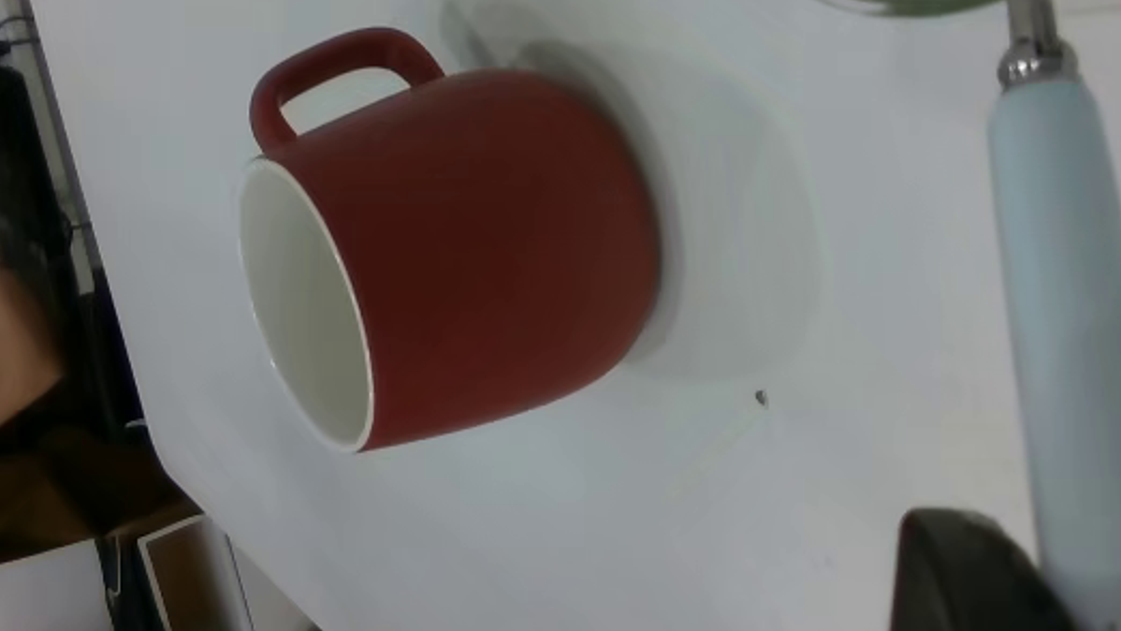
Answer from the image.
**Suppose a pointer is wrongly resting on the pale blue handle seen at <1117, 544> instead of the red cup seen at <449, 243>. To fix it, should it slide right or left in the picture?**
left

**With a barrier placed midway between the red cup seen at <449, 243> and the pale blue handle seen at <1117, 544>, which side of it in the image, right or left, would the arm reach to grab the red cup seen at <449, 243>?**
left

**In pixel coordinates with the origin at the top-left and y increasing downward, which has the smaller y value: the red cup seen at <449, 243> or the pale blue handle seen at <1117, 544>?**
the red cup

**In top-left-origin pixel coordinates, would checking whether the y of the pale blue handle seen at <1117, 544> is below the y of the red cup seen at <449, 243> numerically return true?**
no

